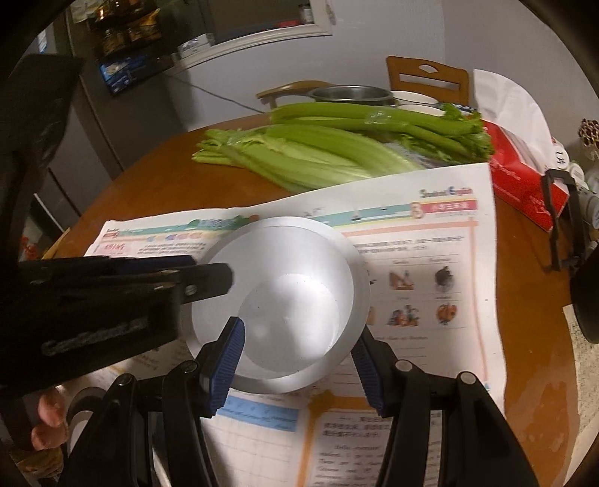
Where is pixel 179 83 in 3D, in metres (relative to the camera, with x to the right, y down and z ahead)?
(-0.665, -1.007, 0.874)

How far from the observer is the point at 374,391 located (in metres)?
0.070

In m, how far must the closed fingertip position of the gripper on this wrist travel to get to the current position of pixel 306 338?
0.018

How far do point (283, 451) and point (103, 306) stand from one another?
0.131 metres

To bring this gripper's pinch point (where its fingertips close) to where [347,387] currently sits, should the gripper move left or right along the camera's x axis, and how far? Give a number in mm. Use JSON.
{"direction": "right", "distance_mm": 31}

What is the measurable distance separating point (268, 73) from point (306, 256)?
1232 mm

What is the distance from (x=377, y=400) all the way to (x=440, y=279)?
132 millimetres

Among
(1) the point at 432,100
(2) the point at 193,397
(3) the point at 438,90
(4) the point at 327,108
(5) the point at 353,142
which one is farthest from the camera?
(3) the point at 438,90

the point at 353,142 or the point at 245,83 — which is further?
the point at 245,83

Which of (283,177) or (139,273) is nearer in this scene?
(139,273)

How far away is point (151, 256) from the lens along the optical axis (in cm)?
23.5

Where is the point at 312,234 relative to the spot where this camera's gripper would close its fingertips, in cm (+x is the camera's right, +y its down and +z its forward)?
(0.8, -5.3, 1.2)

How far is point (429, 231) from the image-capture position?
161 millimetres

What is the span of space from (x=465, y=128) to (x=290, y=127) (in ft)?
0.642

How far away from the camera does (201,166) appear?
360mm

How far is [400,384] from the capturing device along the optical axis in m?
0.066

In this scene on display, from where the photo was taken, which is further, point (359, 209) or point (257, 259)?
point (359, 209)

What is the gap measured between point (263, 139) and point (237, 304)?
0.671 feet

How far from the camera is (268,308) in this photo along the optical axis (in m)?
0.156

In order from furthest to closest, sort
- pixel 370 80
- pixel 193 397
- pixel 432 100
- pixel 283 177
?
pixel 370 80 > pixel 432 100 > pixel 283 177 > pixel 193 397

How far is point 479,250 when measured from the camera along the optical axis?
0.460ft

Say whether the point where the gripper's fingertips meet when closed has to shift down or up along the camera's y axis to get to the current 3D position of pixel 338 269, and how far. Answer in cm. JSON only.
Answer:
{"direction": "up", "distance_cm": 3.2}

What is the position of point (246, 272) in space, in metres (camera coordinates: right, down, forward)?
(-0.036, 0.008, 0.159)

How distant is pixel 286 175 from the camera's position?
224 millimetres

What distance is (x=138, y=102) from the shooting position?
0.703 metres

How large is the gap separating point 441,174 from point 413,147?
0.094 metres

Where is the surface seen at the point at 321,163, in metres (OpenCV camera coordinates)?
(0.022, -0.094, 0.205)
